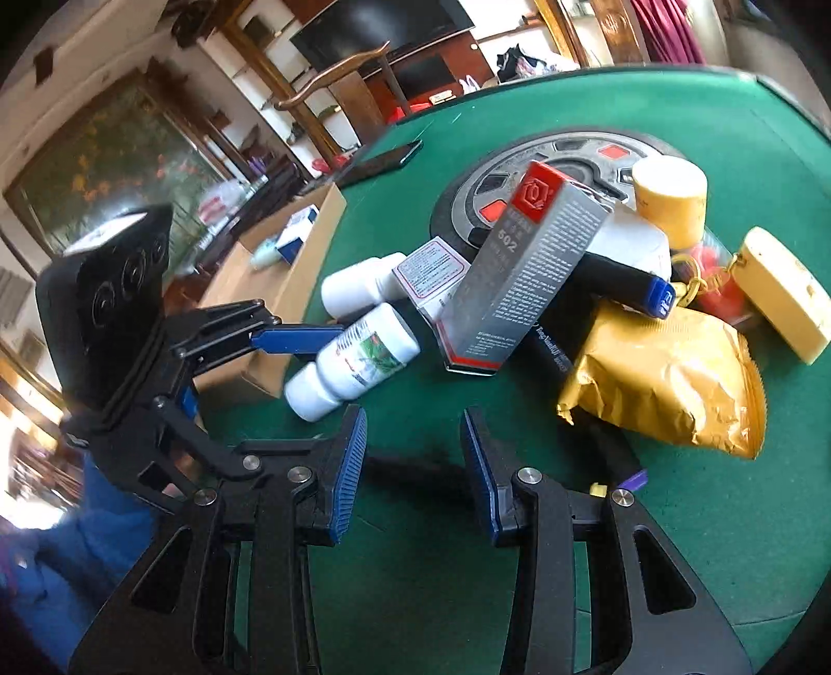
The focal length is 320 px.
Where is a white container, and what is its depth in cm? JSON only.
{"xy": [379, 343], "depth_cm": 16.1}
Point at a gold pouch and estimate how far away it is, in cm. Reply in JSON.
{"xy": [682, 380], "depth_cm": 6.6}
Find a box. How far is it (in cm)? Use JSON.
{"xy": [538, 240], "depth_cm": 9.7}
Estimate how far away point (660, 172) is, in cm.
9.6
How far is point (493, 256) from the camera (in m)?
0.116
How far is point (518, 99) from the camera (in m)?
0.366
